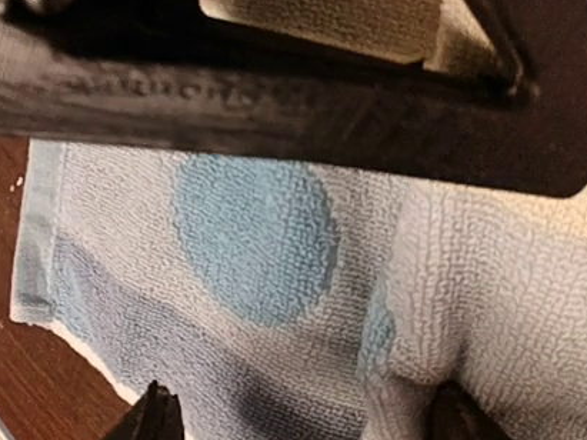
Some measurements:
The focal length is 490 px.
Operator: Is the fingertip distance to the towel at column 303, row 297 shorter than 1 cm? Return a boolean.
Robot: False
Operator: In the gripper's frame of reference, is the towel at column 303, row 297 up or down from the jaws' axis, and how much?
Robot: 2.1 cm up
